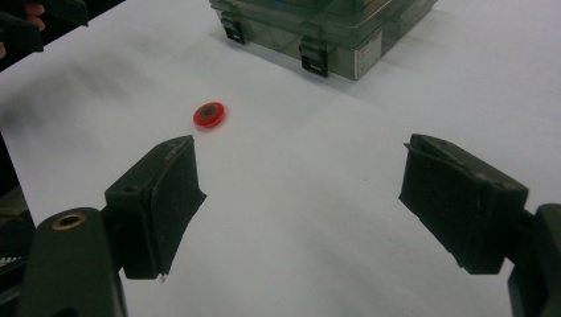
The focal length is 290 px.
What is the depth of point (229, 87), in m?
0.280
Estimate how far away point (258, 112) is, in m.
0.249
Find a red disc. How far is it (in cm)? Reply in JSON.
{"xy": [209, 115], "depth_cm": 25.0}
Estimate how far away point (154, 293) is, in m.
0.175
